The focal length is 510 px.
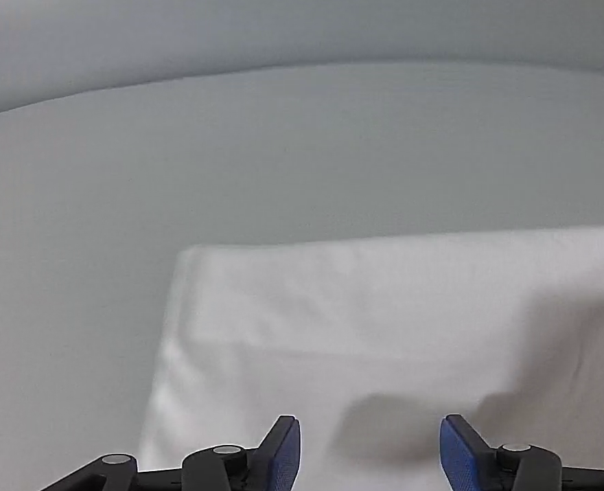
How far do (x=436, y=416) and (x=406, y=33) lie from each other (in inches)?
15.48

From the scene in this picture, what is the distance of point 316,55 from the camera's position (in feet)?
1.606

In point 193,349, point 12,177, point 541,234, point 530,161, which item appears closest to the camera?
point 193,349

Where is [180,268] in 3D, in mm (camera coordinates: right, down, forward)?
(-72, 13, 298)

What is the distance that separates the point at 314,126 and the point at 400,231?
0.452 ft

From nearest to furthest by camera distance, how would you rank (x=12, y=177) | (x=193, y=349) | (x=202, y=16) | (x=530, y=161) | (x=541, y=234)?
(x=193, y=349)
(x=541, y=234)
(x=530, y=161)
(x=12, y=177)
(x=202, y=16)

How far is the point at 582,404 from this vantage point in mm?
202

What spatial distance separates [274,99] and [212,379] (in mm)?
279

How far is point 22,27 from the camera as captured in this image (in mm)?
502

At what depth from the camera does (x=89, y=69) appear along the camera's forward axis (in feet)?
1.699

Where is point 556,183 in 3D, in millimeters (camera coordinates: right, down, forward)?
(177, -48, 327)

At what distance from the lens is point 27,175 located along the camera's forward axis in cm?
40.9

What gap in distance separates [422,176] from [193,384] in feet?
0.675

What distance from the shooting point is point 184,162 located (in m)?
0.382

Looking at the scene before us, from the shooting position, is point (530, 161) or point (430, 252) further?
point (530, 161)

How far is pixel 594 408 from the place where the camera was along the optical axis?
200 mm

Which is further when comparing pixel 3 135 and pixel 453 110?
pixel 3 135

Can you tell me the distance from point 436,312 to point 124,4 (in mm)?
461

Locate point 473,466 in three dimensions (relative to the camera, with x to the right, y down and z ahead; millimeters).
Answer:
(36, 48, 99)

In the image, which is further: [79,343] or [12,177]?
[12,177]

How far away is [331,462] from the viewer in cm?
19.1

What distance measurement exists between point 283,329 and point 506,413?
0.364 feet

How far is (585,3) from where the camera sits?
42.5cm
